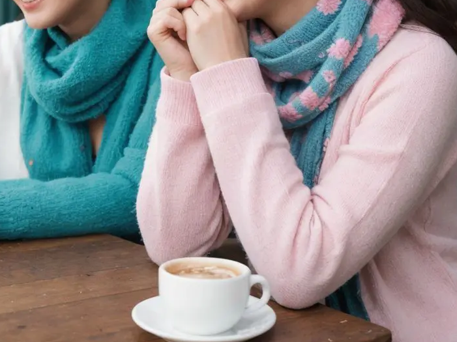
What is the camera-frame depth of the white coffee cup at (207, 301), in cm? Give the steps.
Edges: (159, 296), (270, 296)
True span across the line of sight ≈ 11.9 cm
Span in the image = 270 − 159 = 111 px
Focal length ≈ 960 px
Depth = focal length × true span ÷ span in the image = 960 × 11.9 ÷ 111 = 102.9 cm
